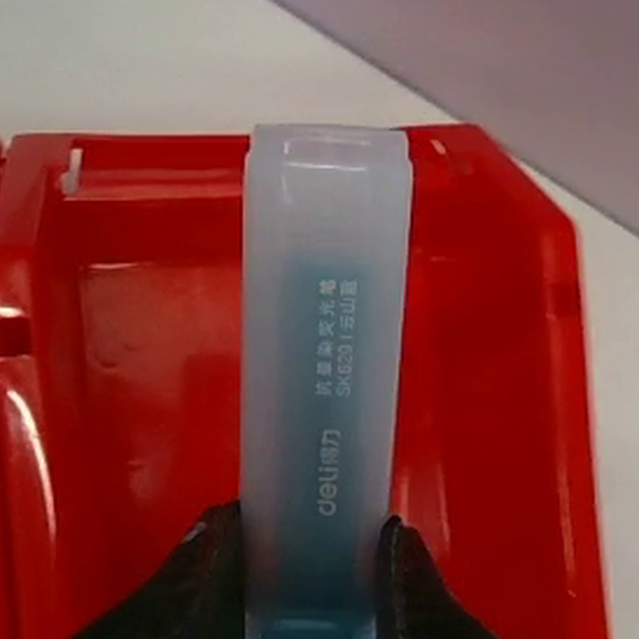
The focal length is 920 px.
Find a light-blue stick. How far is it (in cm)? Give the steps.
Location: (325, 383)
Edges: (243, 476), (390, 484)
Span in pixels = sqrt((390 - 243)^2 + (484 - 476)^2) = 147 px
Physical span: about 2.2 cm
Distance from the camera = focal length * physical span / span in pixels = 920 * 2.2 / 147 = 13.8 cm
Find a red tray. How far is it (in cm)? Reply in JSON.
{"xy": [551, 476], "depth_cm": 19.6}
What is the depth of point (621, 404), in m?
0.281
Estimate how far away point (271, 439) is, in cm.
13.8
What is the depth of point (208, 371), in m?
0.251
